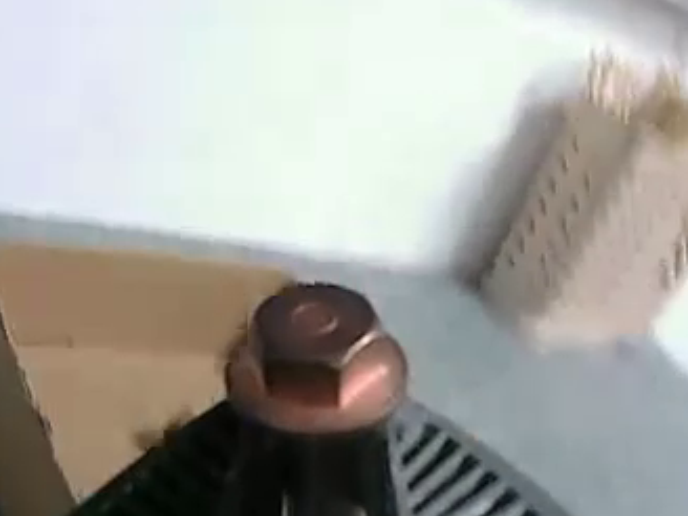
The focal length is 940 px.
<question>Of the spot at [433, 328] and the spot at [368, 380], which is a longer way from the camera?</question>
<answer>the spot at [433, 328]</answer>
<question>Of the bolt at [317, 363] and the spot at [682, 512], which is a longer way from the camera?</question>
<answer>the spot at [682, 512]</answer>
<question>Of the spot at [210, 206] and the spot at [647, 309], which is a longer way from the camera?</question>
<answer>the spot at [647, 309]</answer>
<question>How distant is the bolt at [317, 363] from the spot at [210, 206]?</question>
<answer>459 mm</answer>
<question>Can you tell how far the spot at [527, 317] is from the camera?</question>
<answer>648 mm</answer>
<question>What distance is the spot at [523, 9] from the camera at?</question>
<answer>584 mm</answer>
